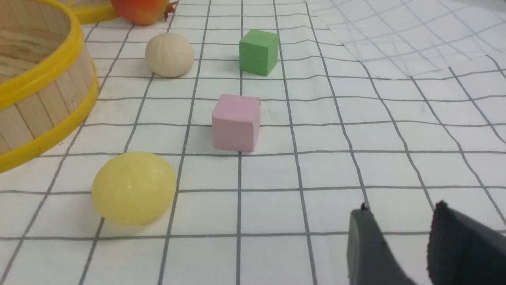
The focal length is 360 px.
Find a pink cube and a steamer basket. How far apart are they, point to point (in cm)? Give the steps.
Pink cube: at (236, 113), depth ≈ 29.4 cm
Steamer basket: at (48, 74), depth ≈ 28.5 cm
Offset in the image plane ≈ 15.1 cm
Depth offset = 29.4 − 28.5 = 0.9 cm
Total distance = √(offset in the image plane² + depth offset²) = √(15.1² + 0.9²) = 15.1 cm
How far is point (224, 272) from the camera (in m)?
0.228
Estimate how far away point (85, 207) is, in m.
0.263
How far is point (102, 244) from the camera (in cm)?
24.1
